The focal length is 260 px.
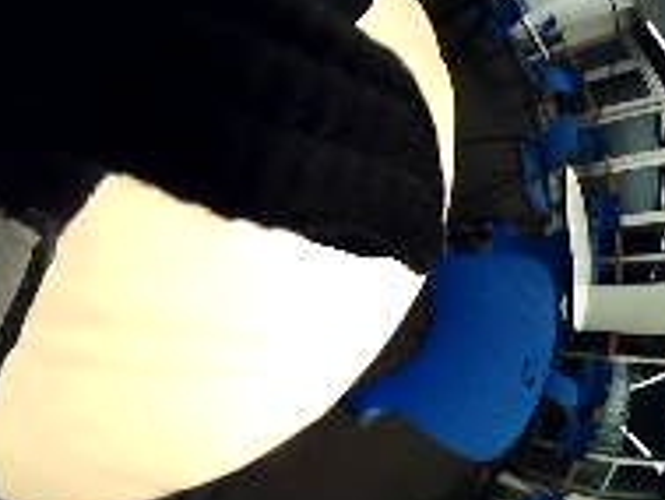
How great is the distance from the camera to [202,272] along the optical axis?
0.183 metres

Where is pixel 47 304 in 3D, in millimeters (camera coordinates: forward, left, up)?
(112, 193, -34)

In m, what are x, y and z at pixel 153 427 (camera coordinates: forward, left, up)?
(0.147, 0.135, -0.139)

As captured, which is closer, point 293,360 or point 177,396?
point 177,396

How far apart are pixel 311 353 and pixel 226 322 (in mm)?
88

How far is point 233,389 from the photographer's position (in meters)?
0.190

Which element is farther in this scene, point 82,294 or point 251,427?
point 251,427

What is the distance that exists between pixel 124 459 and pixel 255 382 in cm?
13.4

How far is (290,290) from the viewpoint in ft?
0.739

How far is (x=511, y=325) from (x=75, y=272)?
71.6cm

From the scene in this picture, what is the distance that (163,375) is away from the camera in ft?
0.518

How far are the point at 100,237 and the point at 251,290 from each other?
0.123m

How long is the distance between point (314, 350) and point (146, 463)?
0.183m

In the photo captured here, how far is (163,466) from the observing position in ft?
0.479

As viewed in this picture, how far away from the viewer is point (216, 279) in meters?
0.189

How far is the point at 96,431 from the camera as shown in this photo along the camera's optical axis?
120 millimetres

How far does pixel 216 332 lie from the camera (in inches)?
7.30

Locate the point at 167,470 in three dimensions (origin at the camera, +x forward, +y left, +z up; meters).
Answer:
(0.147, 0.131, -0.187)

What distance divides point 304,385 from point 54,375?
0.214m

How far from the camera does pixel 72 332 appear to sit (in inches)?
4.78
